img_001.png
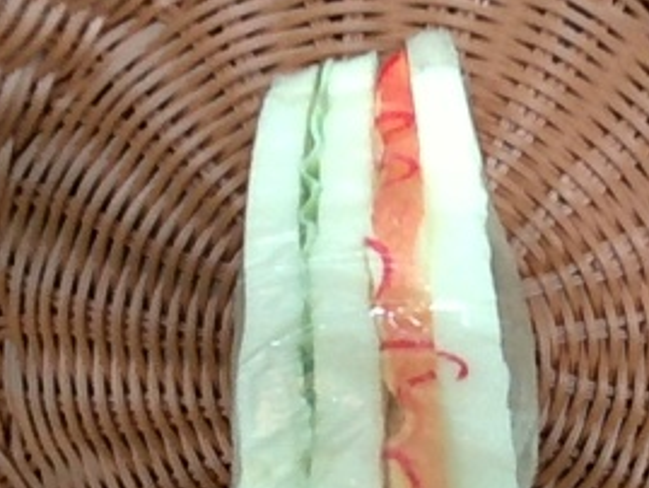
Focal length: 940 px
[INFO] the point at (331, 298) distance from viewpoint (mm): 172
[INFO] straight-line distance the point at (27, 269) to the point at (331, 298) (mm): 118
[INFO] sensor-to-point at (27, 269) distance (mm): 259
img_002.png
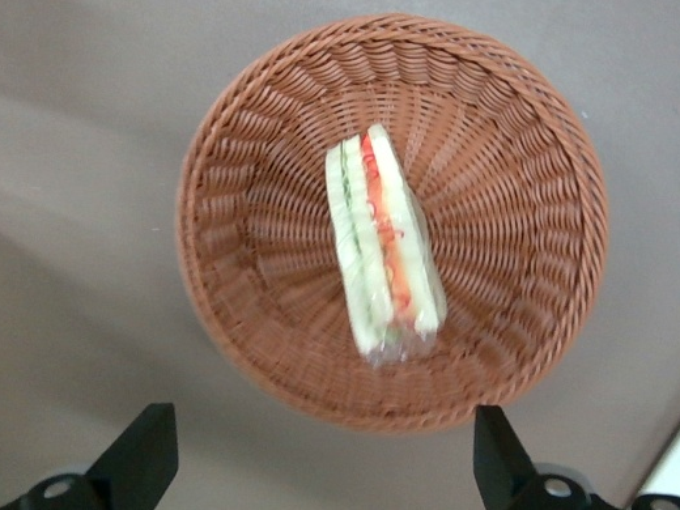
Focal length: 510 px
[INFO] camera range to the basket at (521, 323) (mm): 372
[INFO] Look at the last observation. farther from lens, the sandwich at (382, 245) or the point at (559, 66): point at (559, 66)
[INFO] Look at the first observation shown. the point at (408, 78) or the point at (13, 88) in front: point at (408, 78)
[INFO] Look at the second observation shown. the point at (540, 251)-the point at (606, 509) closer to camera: point at (606, 509)
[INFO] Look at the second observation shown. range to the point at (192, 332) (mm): 447
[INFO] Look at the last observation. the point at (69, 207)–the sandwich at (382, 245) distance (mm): 282
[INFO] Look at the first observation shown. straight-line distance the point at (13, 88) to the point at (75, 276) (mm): 50
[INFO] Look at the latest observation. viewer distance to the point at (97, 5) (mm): 378
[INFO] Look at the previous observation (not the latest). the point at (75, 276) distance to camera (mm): 257
